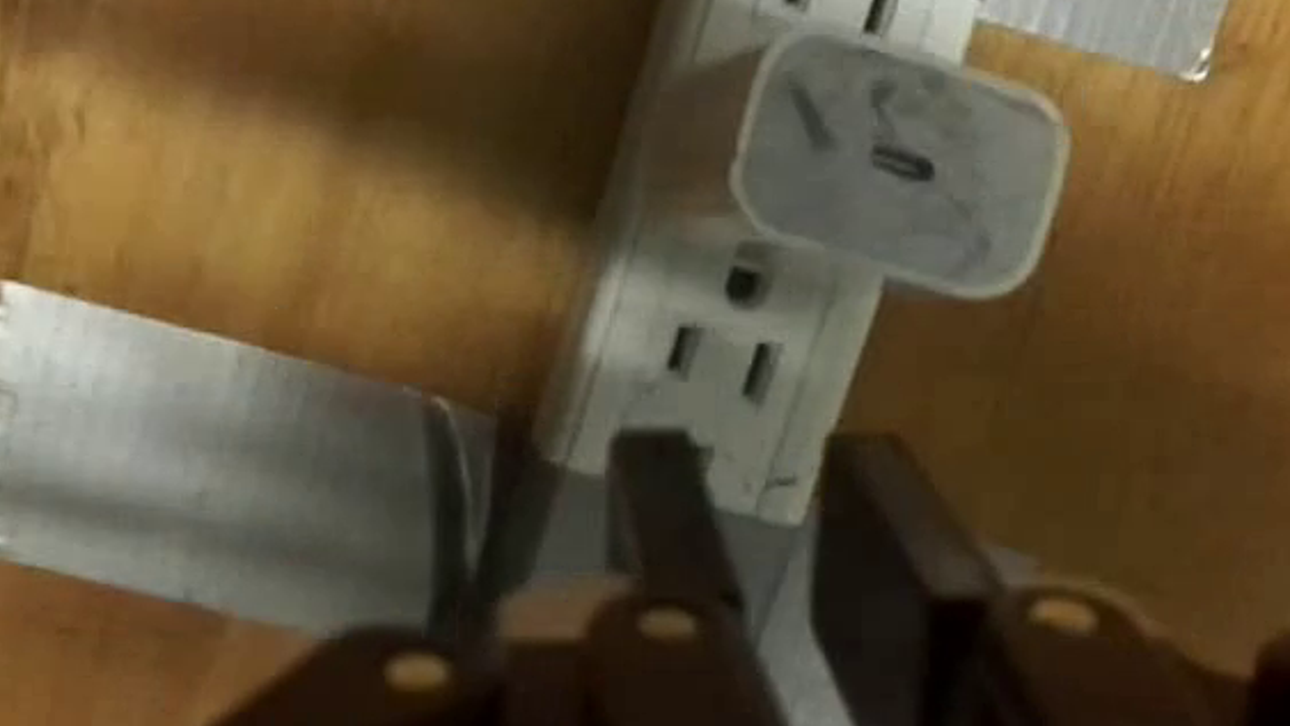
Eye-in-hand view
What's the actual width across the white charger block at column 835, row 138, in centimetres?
2.6 cm
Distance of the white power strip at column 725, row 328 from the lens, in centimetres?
25.9 cm
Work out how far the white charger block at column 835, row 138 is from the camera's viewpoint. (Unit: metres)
0.208 m
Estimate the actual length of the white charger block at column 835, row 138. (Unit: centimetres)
5.4 cm
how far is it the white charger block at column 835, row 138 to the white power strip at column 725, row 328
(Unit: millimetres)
55 mm
